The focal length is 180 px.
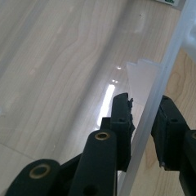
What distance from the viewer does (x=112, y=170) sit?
5.5cm

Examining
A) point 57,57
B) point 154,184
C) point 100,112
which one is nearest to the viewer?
point 154,184

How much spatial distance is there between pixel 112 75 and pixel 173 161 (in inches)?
5.06

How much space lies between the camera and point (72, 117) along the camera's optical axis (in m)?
0.189

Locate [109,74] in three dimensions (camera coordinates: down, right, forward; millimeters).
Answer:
(-25, 12, 191)

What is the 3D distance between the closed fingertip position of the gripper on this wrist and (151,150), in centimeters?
7.2

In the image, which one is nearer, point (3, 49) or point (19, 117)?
point (19, 117)

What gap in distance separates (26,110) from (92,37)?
0.357 feet

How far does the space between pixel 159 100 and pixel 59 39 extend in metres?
0.165

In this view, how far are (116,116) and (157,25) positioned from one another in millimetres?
155

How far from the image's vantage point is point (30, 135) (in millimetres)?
193

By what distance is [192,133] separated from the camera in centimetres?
6.8

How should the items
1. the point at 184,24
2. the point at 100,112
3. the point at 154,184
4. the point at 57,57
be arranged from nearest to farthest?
the point at 184,24 → the point at 154,184 → the point at 100,112 → the point at 57,57

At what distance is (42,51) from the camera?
0.214 m

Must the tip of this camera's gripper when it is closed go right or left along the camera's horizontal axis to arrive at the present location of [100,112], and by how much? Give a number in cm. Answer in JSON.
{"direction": "left", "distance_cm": 2.2}

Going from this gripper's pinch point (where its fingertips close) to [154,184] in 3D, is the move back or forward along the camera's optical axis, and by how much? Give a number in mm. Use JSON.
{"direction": "forward", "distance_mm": 45}

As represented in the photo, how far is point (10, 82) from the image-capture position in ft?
0.699

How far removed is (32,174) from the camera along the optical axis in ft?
0.195

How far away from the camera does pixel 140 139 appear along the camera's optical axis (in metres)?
0.081

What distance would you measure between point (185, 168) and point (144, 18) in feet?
0.586

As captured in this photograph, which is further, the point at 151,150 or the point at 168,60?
the point at 151,150

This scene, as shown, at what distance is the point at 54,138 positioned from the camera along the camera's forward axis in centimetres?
18.7

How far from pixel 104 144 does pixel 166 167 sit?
3.2 cm

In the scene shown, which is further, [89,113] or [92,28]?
[92,28]

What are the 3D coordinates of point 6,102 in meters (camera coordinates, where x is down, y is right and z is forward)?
(0.005, -0.098, 0.208)

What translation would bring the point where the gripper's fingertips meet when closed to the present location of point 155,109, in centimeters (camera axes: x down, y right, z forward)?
(-0.2, 0.3, -2.7)

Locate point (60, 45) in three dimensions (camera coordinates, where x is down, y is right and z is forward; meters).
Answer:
(-0.061, -0.043, 0.212)
